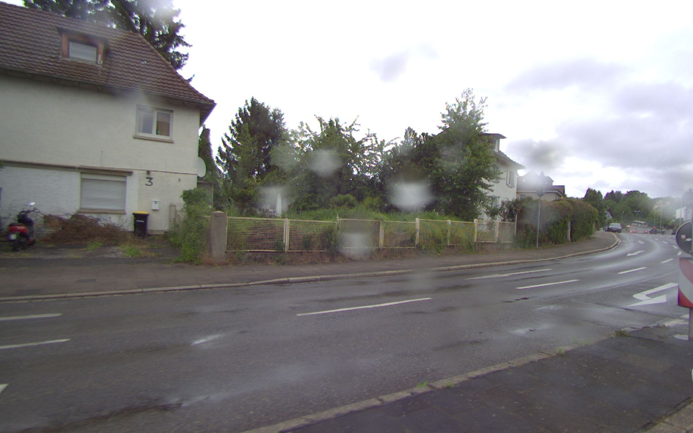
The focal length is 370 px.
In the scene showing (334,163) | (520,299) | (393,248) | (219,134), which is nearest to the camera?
(520,299)

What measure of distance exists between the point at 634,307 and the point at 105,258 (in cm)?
1191

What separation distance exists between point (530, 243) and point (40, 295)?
21.0 metres

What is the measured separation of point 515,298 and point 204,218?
906 cm

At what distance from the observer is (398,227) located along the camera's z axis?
50.0 feet

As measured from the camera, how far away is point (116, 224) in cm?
1505

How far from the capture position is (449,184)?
20.2 meters

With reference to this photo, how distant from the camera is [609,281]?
518 centimetres

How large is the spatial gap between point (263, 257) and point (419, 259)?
563cm

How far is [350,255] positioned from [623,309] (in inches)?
355

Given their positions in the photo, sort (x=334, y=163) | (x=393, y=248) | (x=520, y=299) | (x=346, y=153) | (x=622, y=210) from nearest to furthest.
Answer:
(x=622, y=210)
(x=520, y=299)
(x=393, y=248)
(x=346, y=153)
(x=334, y=163)

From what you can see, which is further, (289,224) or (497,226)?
(497,226)

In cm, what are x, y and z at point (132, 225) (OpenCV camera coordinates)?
(-861, 35, 1509)

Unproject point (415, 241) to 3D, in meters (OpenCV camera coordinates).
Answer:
(2.87, 0.99, 15.51)

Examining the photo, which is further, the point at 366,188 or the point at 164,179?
the point at 366,188

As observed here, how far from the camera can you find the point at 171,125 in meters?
16.1

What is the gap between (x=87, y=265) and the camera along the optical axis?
9.58m

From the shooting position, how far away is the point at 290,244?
12517 mm

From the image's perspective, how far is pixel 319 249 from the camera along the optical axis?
13.1m

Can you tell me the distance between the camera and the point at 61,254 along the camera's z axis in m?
10.8

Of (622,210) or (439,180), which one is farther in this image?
(439,180)

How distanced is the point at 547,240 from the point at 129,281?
2273 centimetres

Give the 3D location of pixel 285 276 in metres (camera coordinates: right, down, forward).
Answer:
(-1.58, 1.48, 9.64)
